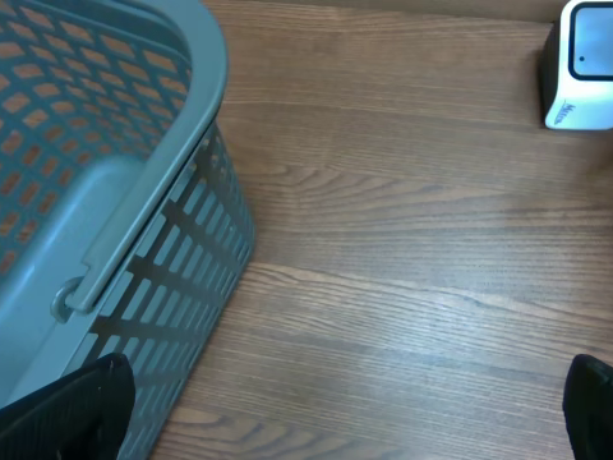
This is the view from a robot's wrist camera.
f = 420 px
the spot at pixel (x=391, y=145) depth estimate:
50.0 cm
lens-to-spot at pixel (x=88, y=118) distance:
44.5 cm
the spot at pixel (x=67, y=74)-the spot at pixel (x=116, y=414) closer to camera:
the spot at pixel (x=116, y=414)
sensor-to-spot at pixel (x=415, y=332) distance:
42.8 cm
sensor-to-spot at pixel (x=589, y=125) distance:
45.8 cm
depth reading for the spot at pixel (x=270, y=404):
42.7 cm
